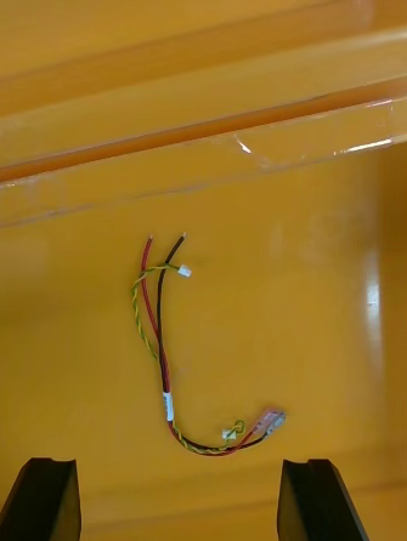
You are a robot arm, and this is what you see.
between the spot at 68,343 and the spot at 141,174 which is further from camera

The spot at 68,343.

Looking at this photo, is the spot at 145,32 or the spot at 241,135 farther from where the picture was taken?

The spot at 145,32.

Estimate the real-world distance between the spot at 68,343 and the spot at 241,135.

17.0 cm.

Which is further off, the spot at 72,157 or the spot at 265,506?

The spot at 265,506.

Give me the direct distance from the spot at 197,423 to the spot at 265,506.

9.4 cm.

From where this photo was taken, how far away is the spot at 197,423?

30.3 cm.

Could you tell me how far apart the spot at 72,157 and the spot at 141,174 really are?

2.2 cm.

